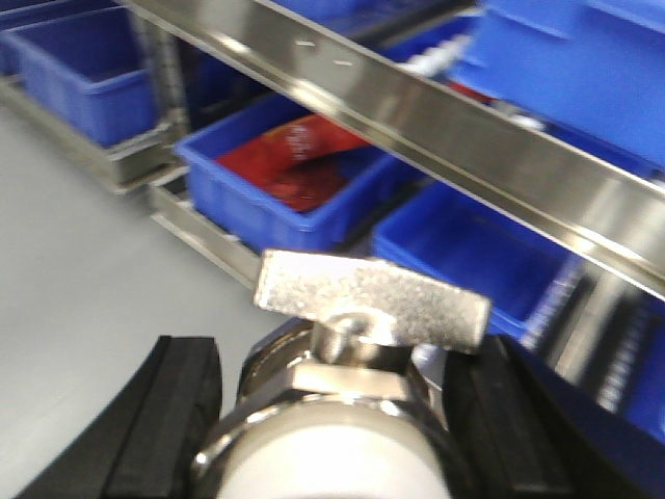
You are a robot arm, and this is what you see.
For this image, determine the depth of point (x=276, y=386).
Answer:
roughly 10 centimetres
Determine whether point (x=173, y=242) is positioned farther from the camera than point (x=254, y=47). (Y/N)
Answer:
Y
Is it point (x=494, y=480) or point (x=322, y=179) that's farther from the camera?
Answer:
point (x=322, y=179)
If I'm looking through this camera, how far away is point (x=31, y=348)?
Answer:
roughly 115 centimetres
Estimate depth: point (x=550, y=261).
Answer:
roughly 120 centimetres
How far would I have to move to get from point (x=254, y=47) to point (x=494, y=480) in a straight line?
Answer:
roughly 69 centimetres
